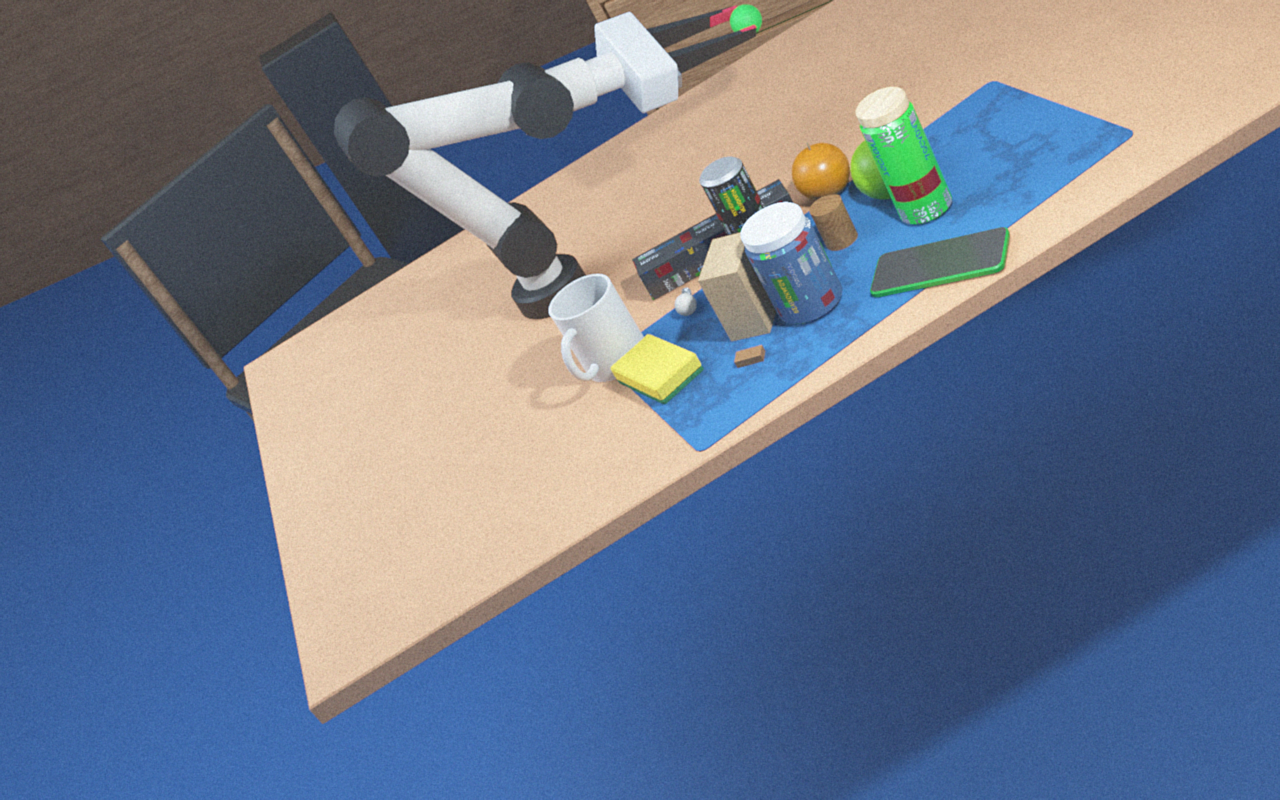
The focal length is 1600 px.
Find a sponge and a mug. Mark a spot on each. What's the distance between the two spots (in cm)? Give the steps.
Sponge: pixel (657, 369), depth ~ 176.5 cm
Mug: pixel (593, 327), depth ~ 179.5 cm
Difference in the image plane ~ 8.6 cm
Depth difference = 179.5 - 176.5 = 3.0 cm
Distance = sqrt(difference in the image plane**2 + depth difference**2) = sqrt(8.6**2 + 3.0**2) = 9.1 cm
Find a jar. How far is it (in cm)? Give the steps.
Position in the image: (903, 156)
Edge pixels: (875, 91), (931, 221)
Apparent size = sqrt((931 - 875)**2 + (221 - 91)**2) = 142 px
Real size ~ 15.8 cm
Depth = focal length * real size / apparent size = 1600 * 15.8 / 142 = 178.0 cm
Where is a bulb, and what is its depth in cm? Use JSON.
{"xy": [685, 303], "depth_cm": 185.0}
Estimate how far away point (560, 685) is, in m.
2.78
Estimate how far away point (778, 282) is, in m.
1.71
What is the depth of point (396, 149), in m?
1.85
